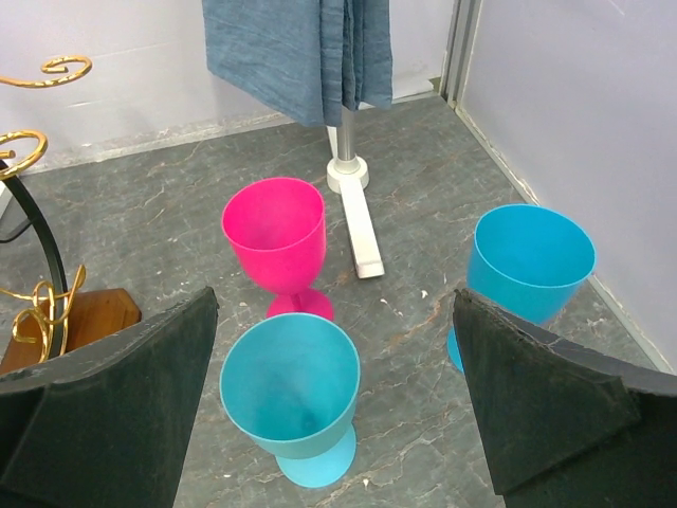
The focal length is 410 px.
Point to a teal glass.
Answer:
(291, 386)

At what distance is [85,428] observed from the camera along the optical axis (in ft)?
0.237

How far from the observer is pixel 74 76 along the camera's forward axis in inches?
12.97

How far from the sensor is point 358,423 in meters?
0.386

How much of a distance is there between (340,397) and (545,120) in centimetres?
46.8

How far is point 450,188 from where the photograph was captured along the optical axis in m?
0.577

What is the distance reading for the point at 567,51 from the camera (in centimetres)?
48.6

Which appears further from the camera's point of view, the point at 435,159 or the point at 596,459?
the point at 435,159

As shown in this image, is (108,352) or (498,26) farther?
(498,26)

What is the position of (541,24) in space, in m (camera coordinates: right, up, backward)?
(0.257, 0.292, -0.518)

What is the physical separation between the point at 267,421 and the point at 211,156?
1.541ft

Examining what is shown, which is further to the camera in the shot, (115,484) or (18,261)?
(18,261)

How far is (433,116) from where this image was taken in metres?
0.685

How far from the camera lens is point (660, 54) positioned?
14.88 inches

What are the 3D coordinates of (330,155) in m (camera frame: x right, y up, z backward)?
(-0.012, 0.154, -0.636)

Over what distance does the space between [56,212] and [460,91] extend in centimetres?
68.8

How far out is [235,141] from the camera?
0.669 metres

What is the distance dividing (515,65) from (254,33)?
0.387 m
